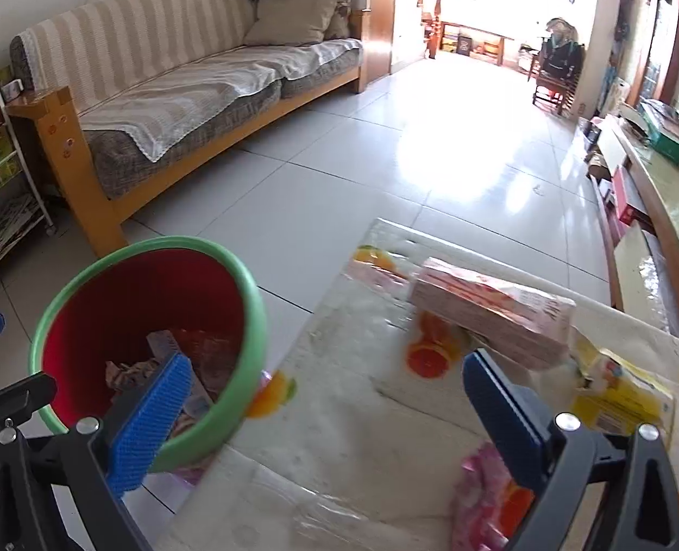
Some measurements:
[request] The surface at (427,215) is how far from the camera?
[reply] 1.12m.
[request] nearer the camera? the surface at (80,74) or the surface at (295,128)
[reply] The surface at (80,74) is nearer.
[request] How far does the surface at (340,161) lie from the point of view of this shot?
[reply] Around 1.34m.
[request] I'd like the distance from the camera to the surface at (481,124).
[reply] The camera is 1.78m from the surface at (481,124).
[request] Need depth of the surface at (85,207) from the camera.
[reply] Estimated at 0.71m.
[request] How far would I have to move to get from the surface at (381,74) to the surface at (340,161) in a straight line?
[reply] Somewhere around 1.41m.
